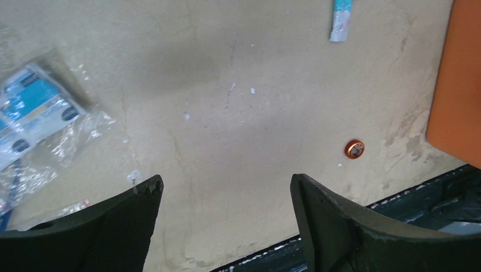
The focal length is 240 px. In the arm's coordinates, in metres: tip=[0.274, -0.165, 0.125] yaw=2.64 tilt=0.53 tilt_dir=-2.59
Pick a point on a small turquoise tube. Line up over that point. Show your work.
Small turquoise tube: at (338, 35)
Where the gripper would land: (205, 122)
Gap right in the picture ~ 0.138 m
Gap up in the picture ~ 0.085 m
Picture right, in the arm's axes = (cos(yaw), sin(yaw)) = (cos(2.64), sin(2.64)) = (-0.877, 0.481)
Picture up, in the arm's axes = (-sin(yaw), cos(yaw)) = (-0.481, -0.877)
Move = gap right * picture right + gap up * picture up = 0.138 * (-0.877, 0.481) + 0.085 * (-0.481, -0.877) = (-0.162, -0.008) m
Target = tip + move = (0.274, -0.165) + (-0.162, -0.008) = (0.112, -0.173) m
Distance to move = sqrt((-0.162)**2 + (-0.008)**2) = 0.162 m
Lined up to begin with (within 0.02 m)? 0.162 >= 0.02, so no
